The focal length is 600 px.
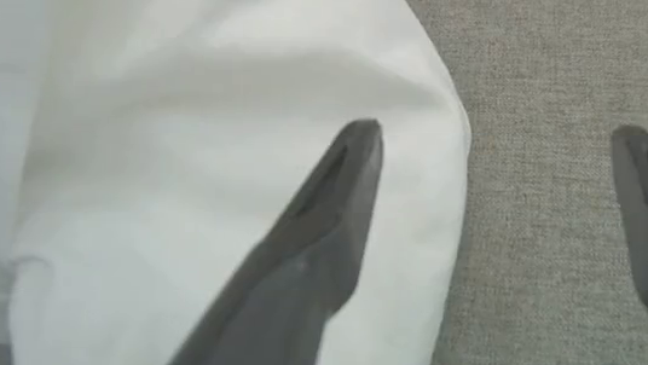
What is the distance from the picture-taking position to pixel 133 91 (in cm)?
14.3

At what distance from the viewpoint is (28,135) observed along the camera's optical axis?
14.2 centimetres

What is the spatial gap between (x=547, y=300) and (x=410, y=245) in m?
0.035

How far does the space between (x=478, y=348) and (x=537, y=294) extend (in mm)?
19

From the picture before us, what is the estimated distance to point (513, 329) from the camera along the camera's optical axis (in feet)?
0.461

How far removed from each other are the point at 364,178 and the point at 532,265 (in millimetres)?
70

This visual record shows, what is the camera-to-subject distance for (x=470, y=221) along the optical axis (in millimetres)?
155

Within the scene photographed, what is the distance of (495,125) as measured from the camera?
0.165 m

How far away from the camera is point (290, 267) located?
0.081 metres

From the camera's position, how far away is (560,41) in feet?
0.557

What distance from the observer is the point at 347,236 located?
0.089 meters

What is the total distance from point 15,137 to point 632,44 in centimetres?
15.7

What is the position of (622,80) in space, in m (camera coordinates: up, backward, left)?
(0.028, -0.157, -0.085)

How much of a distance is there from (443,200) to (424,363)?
0.121 ft

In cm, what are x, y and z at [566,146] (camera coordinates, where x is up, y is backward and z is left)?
(0.8, -15.4, -6.5)

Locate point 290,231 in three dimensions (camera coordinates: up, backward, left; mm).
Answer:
(-6, -86, 4)

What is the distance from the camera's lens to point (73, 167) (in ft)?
0.496
